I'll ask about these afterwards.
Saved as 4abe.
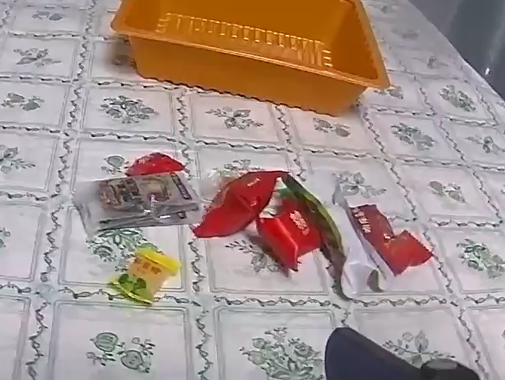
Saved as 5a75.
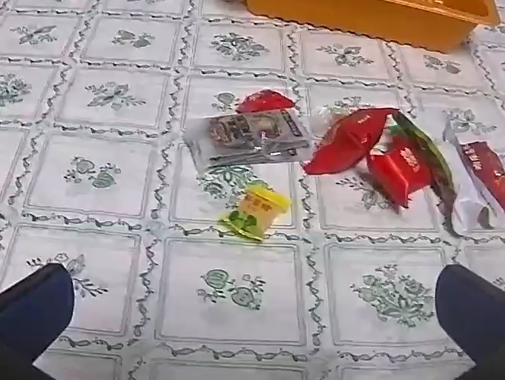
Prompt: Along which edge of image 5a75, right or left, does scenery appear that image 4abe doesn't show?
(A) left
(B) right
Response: A

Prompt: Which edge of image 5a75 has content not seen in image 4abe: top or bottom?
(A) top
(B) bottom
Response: B

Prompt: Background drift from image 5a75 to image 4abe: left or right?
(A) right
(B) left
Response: B

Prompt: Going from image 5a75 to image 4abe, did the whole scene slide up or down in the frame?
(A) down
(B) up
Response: A

